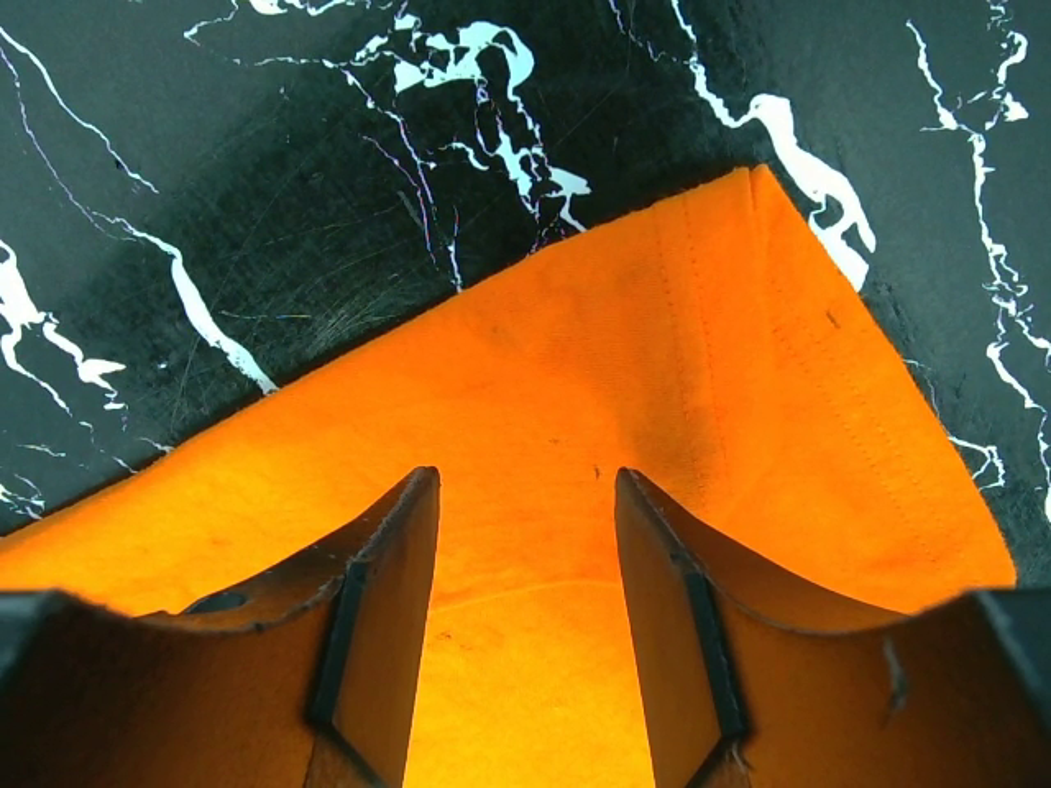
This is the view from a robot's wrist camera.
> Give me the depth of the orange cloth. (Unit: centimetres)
approximately 15.2 centimeters
